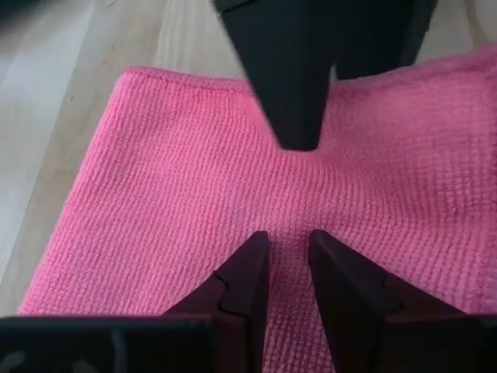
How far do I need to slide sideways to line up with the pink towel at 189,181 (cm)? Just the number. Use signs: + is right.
-3.8
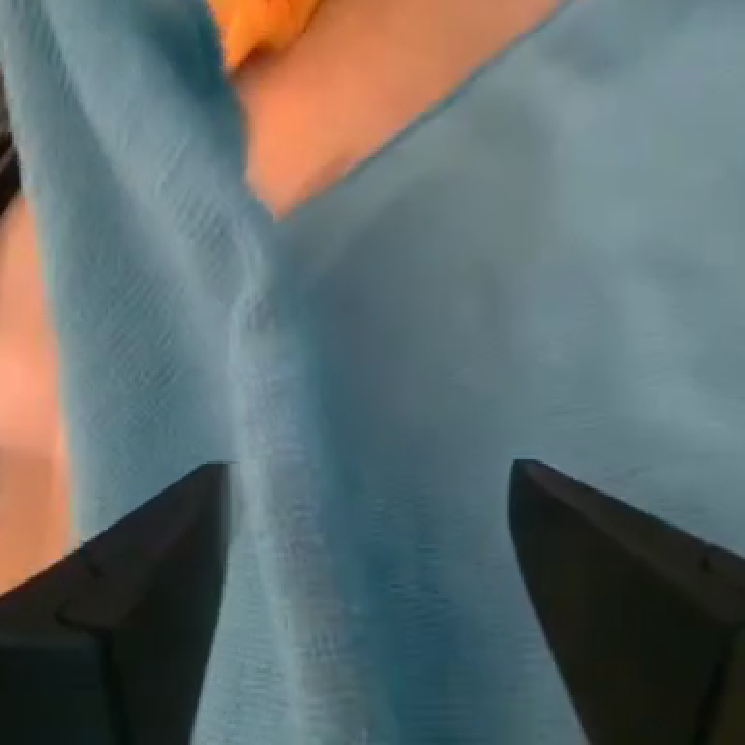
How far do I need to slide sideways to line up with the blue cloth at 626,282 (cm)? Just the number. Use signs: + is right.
5.4
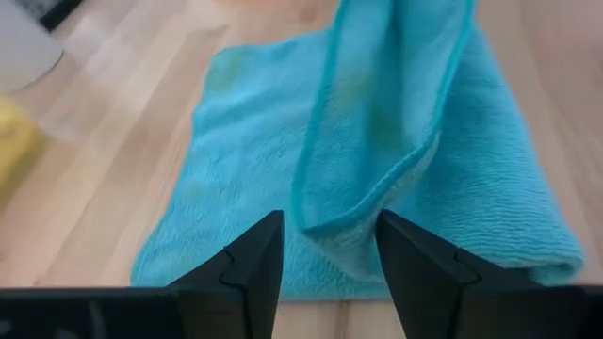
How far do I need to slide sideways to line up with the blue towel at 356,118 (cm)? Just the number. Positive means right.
1.7
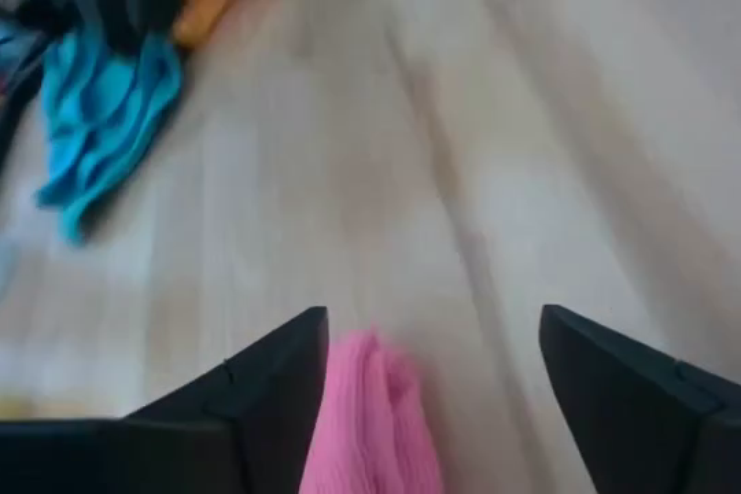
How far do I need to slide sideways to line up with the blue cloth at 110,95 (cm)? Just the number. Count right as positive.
-23.9
